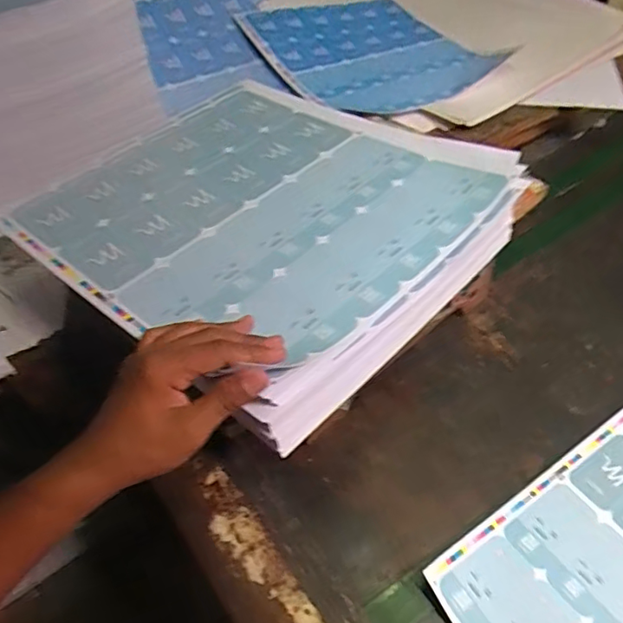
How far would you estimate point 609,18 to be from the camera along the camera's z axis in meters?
1.035

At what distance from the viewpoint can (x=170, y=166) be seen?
0.622m

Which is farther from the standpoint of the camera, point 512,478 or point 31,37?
point 31,37

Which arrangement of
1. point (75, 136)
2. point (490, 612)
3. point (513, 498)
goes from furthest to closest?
point (75, 136)
point (513, 498)
point (490, 612)

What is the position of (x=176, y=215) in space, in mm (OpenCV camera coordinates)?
(-133, -92, 567)

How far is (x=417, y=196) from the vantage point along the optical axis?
20.95 inches

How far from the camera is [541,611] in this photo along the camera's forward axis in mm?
470

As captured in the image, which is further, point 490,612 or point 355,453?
point 355,453

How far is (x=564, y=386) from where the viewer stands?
64.2cm

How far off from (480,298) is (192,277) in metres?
0.409

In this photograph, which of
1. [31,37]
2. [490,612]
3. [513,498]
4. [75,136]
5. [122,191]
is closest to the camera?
[490,612]

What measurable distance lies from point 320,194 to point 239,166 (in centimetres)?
11.4

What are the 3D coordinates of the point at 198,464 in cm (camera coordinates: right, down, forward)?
(-12.2, 17.0, 58.9)

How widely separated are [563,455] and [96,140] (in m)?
0.699

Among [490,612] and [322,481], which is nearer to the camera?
[490,612]

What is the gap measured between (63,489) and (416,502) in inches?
13.97

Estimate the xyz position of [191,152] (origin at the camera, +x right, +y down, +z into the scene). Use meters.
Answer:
(-0.131, -0.171, 0.636)

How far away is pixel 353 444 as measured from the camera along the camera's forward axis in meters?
0.614

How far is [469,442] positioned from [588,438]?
0.134m

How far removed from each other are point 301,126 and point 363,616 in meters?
0.527

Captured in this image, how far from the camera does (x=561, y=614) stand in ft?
1.532

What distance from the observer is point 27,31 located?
0.664 m

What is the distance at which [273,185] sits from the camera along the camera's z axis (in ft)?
1.908
